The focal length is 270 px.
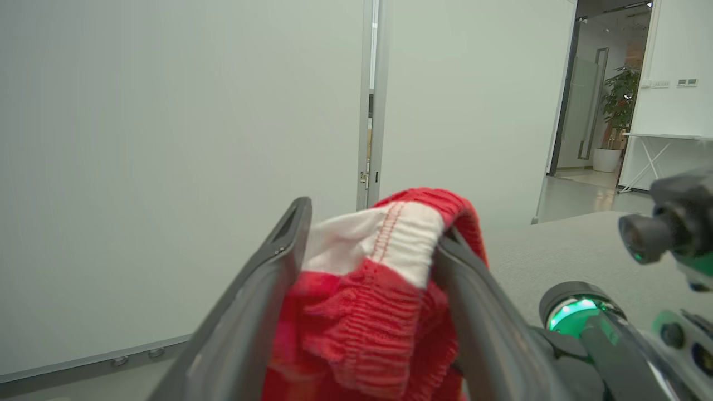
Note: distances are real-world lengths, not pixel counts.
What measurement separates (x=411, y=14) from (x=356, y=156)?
46.0cm

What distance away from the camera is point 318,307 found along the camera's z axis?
0.08 metres

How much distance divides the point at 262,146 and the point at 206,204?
0.654ft

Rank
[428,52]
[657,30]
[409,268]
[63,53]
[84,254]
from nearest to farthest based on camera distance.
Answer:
[409,268] → [63,53] → [84,254] → [428,52] → [657,30]

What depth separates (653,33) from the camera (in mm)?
2715

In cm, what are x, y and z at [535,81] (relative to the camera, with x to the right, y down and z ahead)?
(76.4, -47.1, 115.6)

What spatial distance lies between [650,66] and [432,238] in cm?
439.5

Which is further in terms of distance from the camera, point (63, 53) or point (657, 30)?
point (657, 30)

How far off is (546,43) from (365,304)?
4.893 ft

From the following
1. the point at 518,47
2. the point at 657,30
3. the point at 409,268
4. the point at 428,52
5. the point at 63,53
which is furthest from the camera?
the point at 657,30

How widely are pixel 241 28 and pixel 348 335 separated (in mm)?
733

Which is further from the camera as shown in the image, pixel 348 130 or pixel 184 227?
pixel 348 130

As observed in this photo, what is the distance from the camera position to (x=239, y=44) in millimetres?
625

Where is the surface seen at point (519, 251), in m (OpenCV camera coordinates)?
(0.388, 0.145, 0.647)

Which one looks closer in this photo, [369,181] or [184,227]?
[184,227]

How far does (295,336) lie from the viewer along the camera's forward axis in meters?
0.09

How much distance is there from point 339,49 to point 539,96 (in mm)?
969

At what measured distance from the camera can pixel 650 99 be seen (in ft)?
9.33

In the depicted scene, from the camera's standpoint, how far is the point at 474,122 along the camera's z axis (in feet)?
3.40

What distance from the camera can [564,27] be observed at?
3.850 ft

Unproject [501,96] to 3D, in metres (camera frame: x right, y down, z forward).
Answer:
(0.570, -0.375, 1.075)

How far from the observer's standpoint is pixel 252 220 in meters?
0.73

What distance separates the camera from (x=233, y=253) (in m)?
0.73
